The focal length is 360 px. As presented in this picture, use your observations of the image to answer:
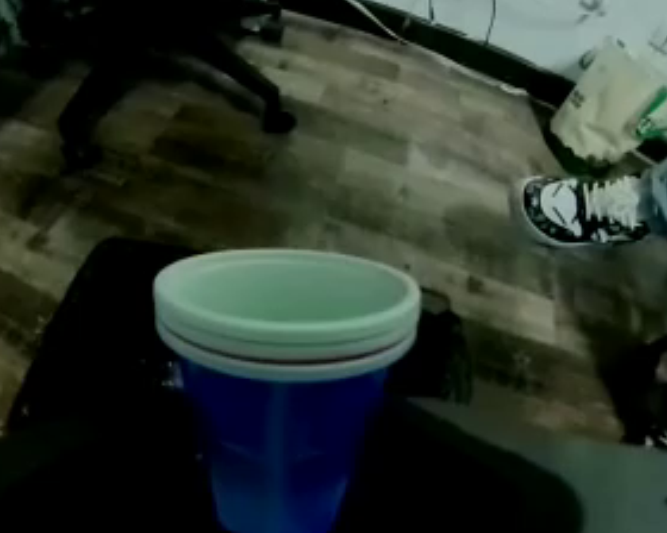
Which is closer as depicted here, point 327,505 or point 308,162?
point 327,505

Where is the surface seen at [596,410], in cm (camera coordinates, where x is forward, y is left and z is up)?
(59.4, -49.2, -27.5)

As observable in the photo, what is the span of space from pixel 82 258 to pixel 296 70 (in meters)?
0.66

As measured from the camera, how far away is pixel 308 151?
0.70m

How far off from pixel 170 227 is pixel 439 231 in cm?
49.0

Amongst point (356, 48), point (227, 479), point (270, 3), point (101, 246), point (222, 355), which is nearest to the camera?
point (222, 355)

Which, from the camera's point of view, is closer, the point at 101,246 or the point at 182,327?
the point at 182,327

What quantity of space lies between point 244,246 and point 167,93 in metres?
0.42

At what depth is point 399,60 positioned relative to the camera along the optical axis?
37.02 inches

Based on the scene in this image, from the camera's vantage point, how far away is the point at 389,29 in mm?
948

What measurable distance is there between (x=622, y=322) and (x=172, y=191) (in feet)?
3.17

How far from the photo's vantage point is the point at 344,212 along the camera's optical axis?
2.133ft

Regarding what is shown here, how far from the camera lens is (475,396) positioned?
555mm

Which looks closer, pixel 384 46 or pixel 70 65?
pixel 70 65

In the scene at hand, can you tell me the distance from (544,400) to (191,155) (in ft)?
2.54

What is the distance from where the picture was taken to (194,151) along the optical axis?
0.63 m

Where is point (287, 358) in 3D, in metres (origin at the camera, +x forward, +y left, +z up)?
(0.070, 0.009, -0.018)

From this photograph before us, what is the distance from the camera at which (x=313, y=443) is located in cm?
8.5

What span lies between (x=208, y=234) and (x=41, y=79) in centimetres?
61.8

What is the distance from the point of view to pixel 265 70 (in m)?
0.79

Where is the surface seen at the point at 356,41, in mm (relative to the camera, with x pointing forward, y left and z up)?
(940, -79, 657)

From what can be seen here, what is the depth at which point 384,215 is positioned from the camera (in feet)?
2.19

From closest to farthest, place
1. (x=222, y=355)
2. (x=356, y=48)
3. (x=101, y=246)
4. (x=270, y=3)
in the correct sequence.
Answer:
1. (x=222, y=355)
2. (x=101, y=246)
3. (x=270, y=3)
4. (x=356, y=48)
